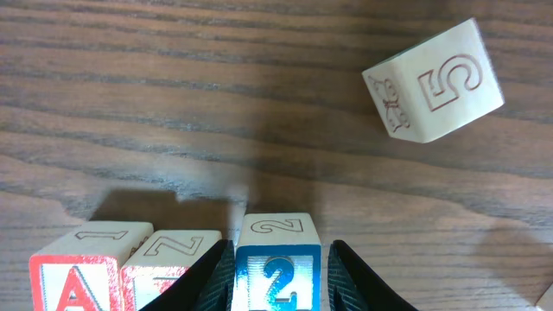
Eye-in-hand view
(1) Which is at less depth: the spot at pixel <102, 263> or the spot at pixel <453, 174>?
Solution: spot at pixel <102, 263>
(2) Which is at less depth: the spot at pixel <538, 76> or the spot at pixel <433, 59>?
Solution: spot at pixel <433, 59>
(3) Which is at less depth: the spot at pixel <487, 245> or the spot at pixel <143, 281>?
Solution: spot at pixel <143, 281>
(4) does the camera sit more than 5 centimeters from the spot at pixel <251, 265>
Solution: yes
